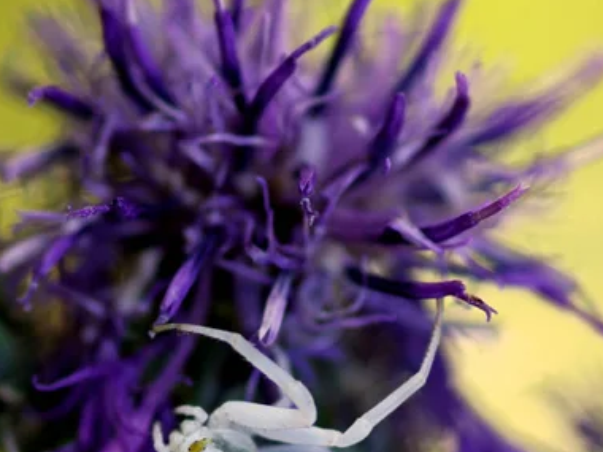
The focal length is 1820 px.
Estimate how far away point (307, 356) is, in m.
0.077
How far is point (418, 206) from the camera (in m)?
0.079
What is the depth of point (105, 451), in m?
0.075
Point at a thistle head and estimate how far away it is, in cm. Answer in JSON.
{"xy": [253, 195], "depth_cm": 7.6}
